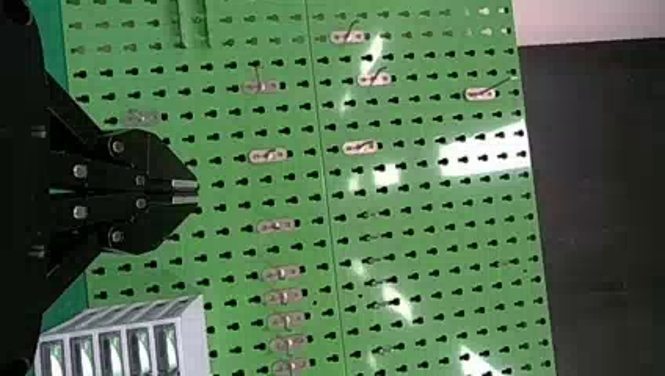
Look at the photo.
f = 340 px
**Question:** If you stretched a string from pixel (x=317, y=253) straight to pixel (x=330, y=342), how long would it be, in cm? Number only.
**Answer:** 19.3

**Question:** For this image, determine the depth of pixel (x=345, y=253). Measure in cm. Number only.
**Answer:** 73.2

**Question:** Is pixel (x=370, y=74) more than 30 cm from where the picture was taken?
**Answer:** yes

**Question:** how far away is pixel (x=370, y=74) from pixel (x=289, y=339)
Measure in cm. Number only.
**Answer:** 60.1

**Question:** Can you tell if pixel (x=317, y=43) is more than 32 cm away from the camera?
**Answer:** yes

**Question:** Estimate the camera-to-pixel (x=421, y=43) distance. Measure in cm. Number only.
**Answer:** 77.1

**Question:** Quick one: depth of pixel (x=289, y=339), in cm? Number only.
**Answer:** 71.0

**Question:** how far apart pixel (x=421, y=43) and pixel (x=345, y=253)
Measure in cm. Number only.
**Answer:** 50.6

